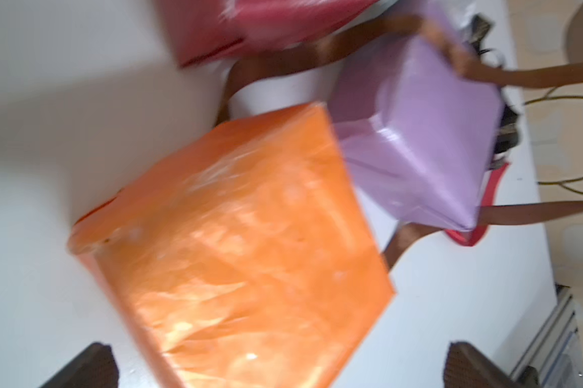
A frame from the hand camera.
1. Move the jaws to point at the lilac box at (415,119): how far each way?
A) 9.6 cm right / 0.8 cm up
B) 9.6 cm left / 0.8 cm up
A)
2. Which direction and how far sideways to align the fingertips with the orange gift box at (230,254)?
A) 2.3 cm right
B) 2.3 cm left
B)
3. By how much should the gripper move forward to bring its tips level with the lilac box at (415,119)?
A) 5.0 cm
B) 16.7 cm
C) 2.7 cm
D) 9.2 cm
B)
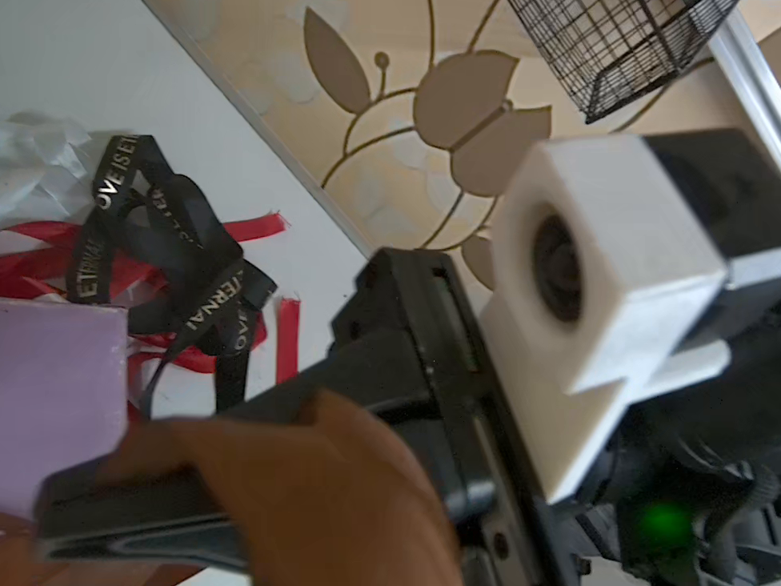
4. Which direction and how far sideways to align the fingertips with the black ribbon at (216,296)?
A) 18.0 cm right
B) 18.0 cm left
B)
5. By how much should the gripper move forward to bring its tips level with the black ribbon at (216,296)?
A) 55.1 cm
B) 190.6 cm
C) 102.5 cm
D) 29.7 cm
D)
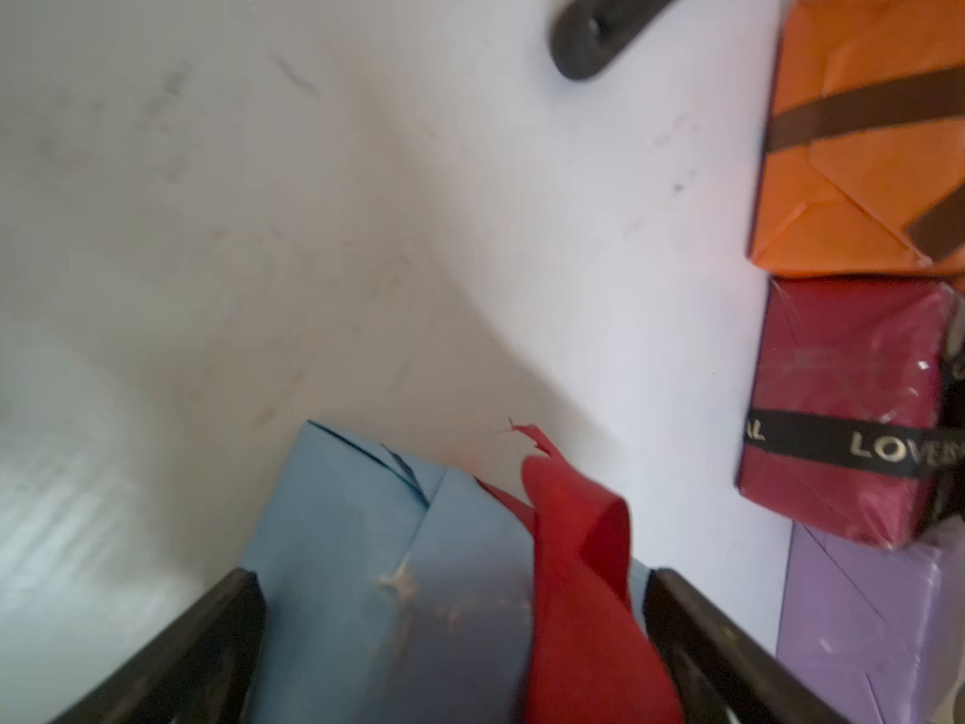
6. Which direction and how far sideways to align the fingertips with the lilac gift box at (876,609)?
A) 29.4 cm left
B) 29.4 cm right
B)
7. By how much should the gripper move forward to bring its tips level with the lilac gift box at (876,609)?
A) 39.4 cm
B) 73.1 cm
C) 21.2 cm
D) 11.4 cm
D)
